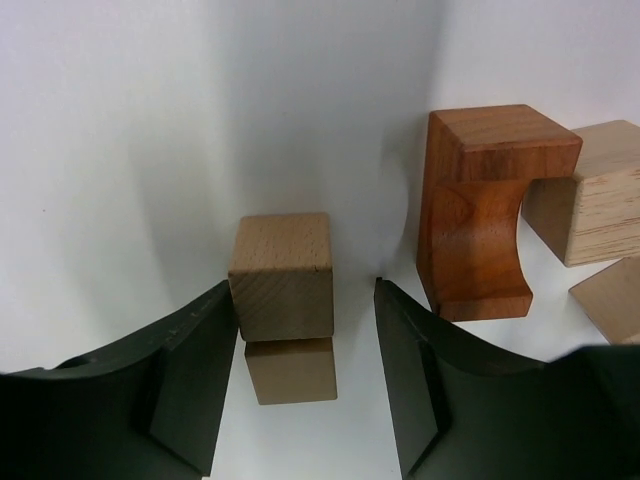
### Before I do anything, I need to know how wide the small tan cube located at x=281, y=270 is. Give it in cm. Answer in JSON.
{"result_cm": 2.9}

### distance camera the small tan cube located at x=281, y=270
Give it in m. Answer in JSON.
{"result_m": 0.110}

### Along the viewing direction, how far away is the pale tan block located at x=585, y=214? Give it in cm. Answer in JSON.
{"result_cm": 10.2}

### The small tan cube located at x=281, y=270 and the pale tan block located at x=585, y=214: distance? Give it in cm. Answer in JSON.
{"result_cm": 8.3}

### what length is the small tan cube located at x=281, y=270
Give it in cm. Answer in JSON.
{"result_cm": 4.1}

